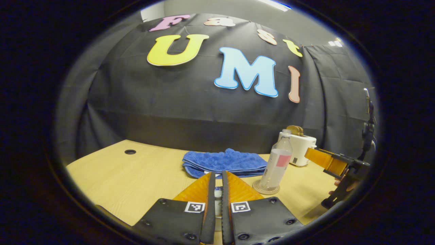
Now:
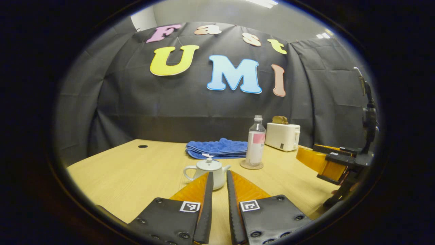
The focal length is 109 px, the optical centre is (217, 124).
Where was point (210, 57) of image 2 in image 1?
[221, 49]
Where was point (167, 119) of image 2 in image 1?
[161, 120]
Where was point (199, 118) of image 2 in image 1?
[202, 122]
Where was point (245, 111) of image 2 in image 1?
[257, 116]
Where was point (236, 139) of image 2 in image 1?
[244, 149]
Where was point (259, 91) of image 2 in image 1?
[275, 94]
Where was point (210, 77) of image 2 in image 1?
[219, 72]
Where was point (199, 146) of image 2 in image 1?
[200, 159]
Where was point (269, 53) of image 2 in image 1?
[285, 54]
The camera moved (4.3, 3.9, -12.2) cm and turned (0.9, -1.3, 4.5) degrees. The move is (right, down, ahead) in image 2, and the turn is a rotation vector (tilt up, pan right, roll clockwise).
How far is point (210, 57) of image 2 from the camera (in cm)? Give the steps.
Same point in image 1: (221, 49)
Lens distortion: too large to triangulate
Depth: about 62.7 cm
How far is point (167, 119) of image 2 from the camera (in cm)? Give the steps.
Same point in image 1: (161, 120)
Lens distortion: too large to triangulate
Depth: about 60.1 cm
